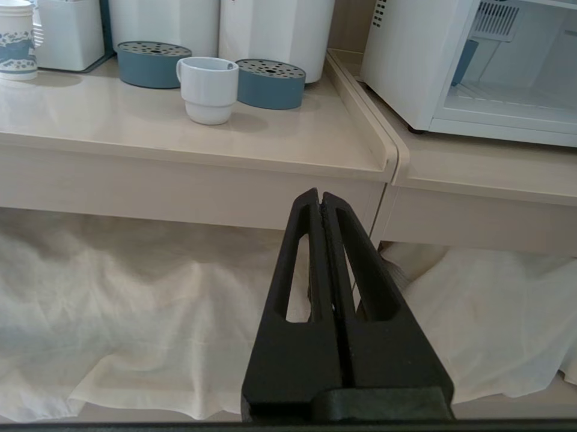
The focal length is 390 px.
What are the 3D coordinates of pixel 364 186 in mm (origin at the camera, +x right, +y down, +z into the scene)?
(97, -38, 500)

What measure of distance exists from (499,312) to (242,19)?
729mm

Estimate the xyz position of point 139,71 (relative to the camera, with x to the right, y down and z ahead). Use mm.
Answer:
(-233, -228, 619)

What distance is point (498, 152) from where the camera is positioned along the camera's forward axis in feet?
2.009

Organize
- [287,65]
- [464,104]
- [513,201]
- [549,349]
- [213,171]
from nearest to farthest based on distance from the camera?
[213,171]
[513,201]
[464,104]
[287,65]
[549,349]

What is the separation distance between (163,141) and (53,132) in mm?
122

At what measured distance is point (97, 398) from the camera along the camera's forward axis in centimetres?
69.8

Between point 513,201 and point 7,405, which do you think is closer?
point 513,201

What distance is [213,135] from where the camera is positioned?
0.508 meters

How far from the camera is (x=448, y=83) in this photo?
562 millimetres

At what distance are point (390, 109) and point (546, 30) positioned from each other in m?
0.350

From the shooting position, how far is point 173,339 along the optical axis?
72.0 cm

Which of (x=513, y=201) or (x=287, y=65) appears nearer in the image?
(x=513, y=201)

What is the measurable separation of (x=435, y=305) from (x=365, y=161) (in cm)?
39.4

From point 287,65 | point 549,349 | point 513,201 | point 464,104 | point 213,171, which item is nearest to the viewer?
point 213,171

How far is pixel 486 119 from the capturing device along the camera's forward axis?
60.5 cm

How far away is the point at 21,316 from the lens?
2.304ft

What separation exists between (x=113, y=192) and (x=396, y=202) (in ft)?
1.179

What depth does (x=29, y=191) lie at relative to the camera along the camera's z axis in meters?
0.477

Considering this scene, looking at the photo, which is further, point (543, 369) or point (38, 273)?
point (543, 369)

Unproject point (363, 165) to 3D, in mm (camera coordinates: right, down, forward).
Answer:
(94, -64, 490)

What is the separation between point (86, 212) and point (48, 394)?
417mm

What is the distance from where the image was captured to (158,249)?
0.730m
